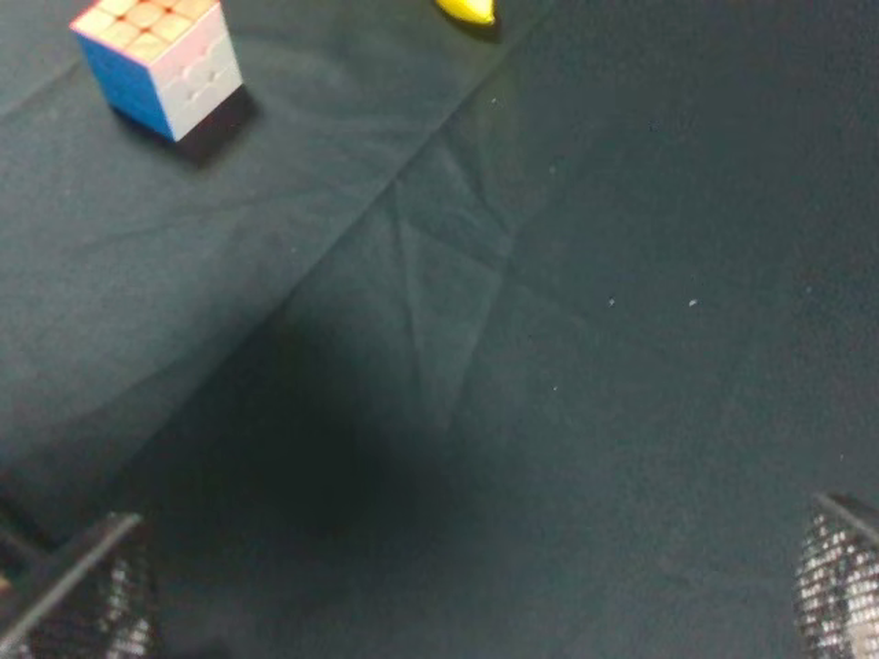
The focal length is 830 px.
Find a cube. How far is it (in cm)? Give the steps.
Position in the image: (160, 55)
Opposite edges: (101, 89), (226, 26)
Span in the image = sqrt((226 - 101)**2 + (89 - 26)**2) = 140 px
Physical span ~ 8.0 cm
Distance from the camera = focal length * physical span / span in the image = 830 * 8.0 / 140 = 47.4 cm
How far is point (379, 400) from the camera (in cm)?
39.8
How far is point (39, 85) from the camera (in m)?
0.501
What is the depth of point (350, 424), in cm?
39.2
